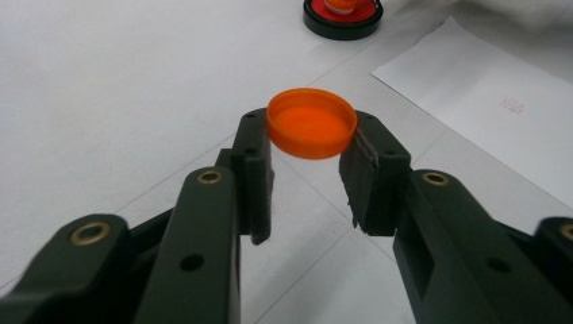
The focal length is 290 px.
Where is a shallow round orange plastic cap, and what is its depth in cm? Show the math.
Position in the image: (311, 118)
Edges: (268, 123), (356, 123)
Size in pixels = 356 - 268 = 88 px
Physical size ≈ 3.1 cm
Distance = focal length * physical size / size in pixels = 290 * 3.1 / 88 = 10.2 cm
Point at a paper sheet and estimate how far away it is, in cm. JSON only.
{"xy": [493, 97], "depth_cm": 21.0}
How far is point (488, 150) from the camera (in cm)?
18.4
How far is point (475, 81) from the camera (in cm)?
22.0
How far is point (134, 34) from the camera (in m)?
0.249
